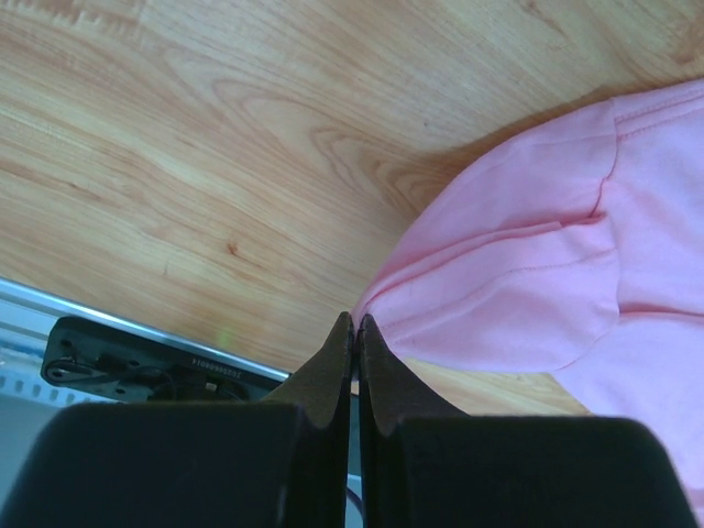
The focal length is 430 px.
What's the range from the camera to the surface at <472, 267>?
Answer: 9 in
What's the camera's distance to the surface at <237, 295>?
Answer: 10 in
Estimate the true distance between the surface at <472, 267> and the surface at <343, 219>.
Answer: 3 in
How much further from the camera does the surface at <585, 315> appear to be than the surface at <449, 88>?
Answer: 3 in
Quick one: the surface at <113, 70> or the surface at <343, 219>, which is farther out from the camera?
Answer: The surface at <343, 219>
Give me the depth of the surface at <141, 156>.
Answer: 7 in
